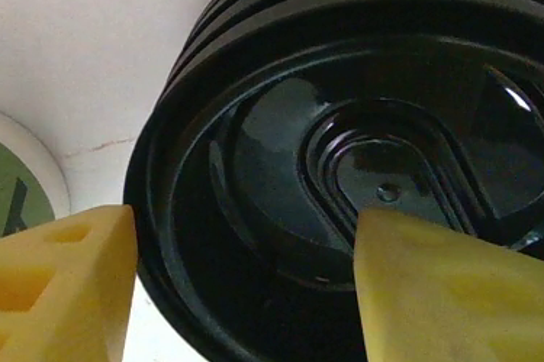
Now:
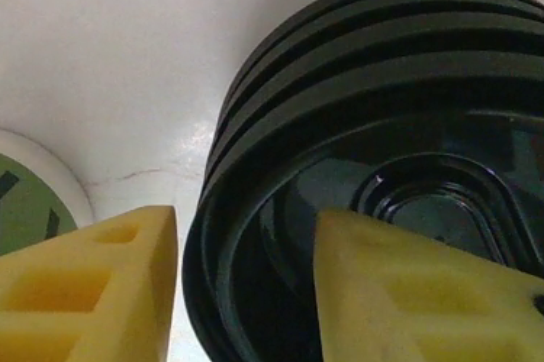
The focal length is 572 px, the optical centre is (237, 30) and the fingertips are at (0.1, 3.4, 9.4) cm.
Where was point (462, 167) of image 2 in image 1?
[408, 114]
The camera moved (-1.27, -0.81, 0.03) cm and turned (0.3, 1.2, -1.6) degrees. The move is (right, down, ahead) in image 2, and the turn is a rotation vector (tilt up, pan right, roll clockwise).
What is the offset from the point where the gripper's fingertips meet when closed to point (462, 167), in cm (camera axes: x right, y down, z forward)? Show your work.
In image 1: (408, 114)
Lens distortion: small
Without the rotation = (408, 114) rotated by (-0.3, -1.2, 1.6) degrees = (393, 121)
Shift in x = 393 - 462 = -69 px
Pixels from centre = 393 - 237 = 156 px
Depth = (focal length * move right - pixels from centre * move ahead) / shift = (572 * (-1.27) - 156 * 0.03) / (-69) = (-726.44 - 4.68) / (-69) = -731.12 / (-69) = 10.6 cm
Right of the camera = (x - centre x) * depth / focal length = (462 - 237) * 10.6 / 572 = 4.2 cm
Down from the camera = (y - centre y) * depth / focal length = (167 - 30) * 10.6 / 572 = 2.5 cm
Offset = (right, down, depth) - fingertips = (4.2, 2.5, 10.6) - (0.1, 3.4, 9.4) = (4.1, -0.9, 1.2) cm
Between the fingers? maybe
